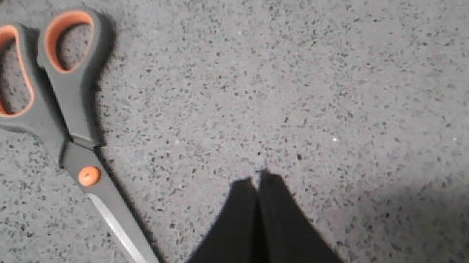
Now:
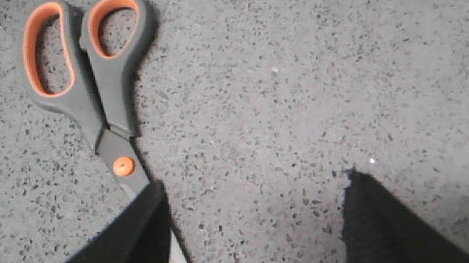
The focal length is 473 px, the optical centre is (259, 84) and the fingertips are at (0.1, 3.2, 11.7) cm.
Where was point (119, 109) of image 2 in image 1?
[81, 121]
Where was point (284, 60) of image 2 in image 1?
[241, 54]
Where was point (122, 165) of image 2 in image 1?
[87, 175]
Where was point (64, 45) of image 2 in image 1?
[22, 66]
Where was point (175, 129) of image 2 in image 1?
[139, 133]
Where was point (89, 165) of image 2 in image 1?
[56, 180]
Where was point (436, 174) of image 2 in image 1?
[398, 144]
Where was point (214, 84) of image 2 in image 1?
[175, 85]
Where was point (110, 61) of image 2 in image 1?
[69, 75]
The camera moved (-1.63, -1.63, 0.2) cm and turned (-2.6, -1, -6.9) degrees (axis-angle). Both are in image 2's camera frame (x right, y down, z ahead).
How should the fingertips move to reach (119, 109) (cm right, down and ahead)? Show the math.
Match in image 1: (81, 121)
Lens distortion: small
With the camera's turn undone = (81, 121) rotated by (2.6, 1, 6.9) degrees = (89, 78)
Disparity in y = 78 − 109 = -31 px
Pixels from centre = 78 − 84 = -6 px
Depth = (focal length × move down − pixels from centre × move ahead) / disparity = (473 × (-1.63) − (-6) × 0.2) / (-31) = (-770.99 − (-1.2)) / (-31) = -769.79 / (-31) = 24.8 cm
Right of the camera = (x − centre x) × depth / focal length = (119 − 259) × 24.8 / 473 = -7.3 cm
Down from the camera = (y − centre y) × depth / focal length = (109 − 84) × 24.8 / 473 = 1.3 cm
Offset = (right, down, depth) − fingertips = (-7.3, 1.3, 24.8) − (0.1, 3.2, 11.7) = (-7.4, -1.9, 13.1) cm
Between the fingers? no
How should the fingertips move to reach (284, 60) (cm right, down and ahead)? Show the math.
Match in image 1: (241, 54)
Lens distortion: small
With the camera's turn undone = (241, 54) rotated by (2.6, 1, 6.9) degrees = (254, 31)
Disparity in x = 254 − 284 = -30 px
Pixels from centre = 254 − 259 = -5 px
Depth = (focal length × move right − pixels from centre × move ahead) / disparity = (473 × (-1.63) − (-5) × 0.2) / (-30) = (-770.99 − (-1)) / (-30) = -769.99 / (-30) = 25.7 cm
Right of the camera = (x − centre x) × depth / focal length = (284 − 259) × 25.7 / 473 = 1.4 cm
Down from the camera = (y − centre y) × depth / focal length = (60 − 84) × 25.7 / 473 = -1.3 cm
Offset = (right, down, depth) − fingertips = (1.4, -1.3, 25.7) − (0.1, 3.2, 11.7) = (1.3, -4.5, 14.0) cm
Between the fingers? no
